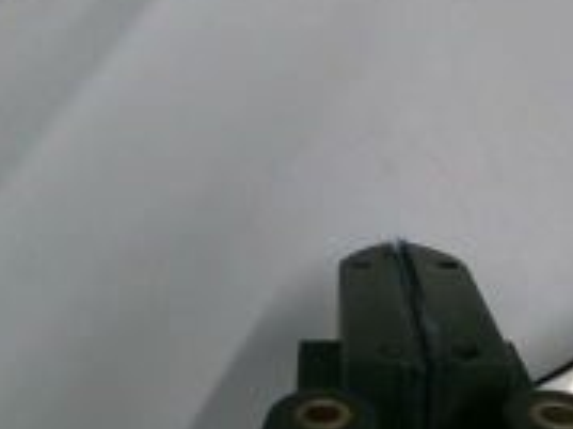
between the point at (446, 385) and the point at (449, 222) which is further from camera The point at (449, 222) is further.
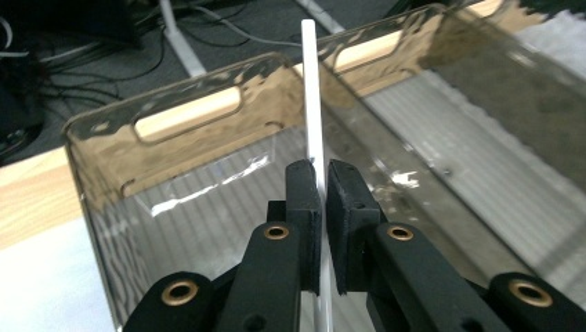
between the point at (290, 76) and the point at (315, 96) which is further from camera The point at (290, 76) is further.
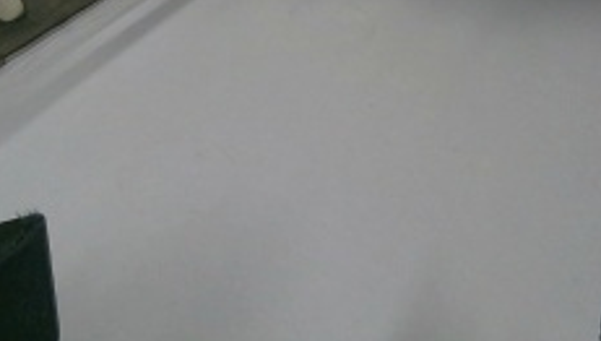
between the point at (193, 157) and the point at (521, 118) which is further from camera The point at (521, 118) is further.
